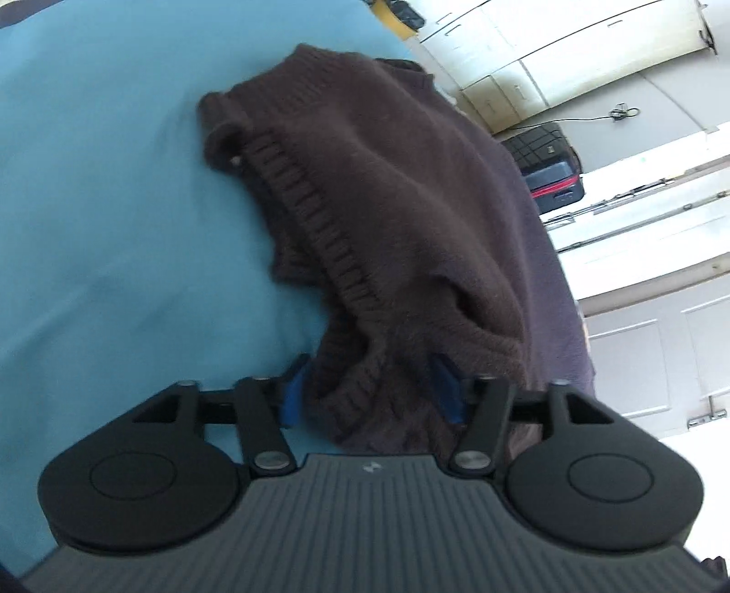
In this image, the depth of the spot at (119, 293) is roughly 94mm.
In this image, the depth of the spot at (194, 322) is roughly 114mm.
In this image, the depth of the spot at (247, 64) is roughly 167mm.
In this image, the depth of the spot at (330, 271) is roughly 146mm.
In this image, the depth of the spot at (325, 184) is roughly 145mm.
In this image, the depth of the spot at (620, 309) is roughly 1693mm.
